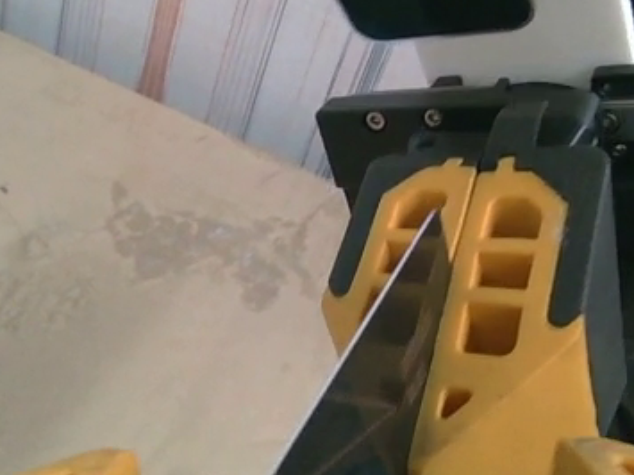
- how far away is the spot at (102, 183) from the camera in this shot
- 58.8 cm
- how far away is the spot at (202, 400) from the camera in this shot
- 44.8 cm
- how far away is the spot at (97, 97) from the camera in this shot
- 68.9 cm
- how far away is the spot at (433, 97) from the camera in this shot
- 16.9 cm
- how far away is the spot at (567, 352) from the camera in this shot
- 11.7 cm
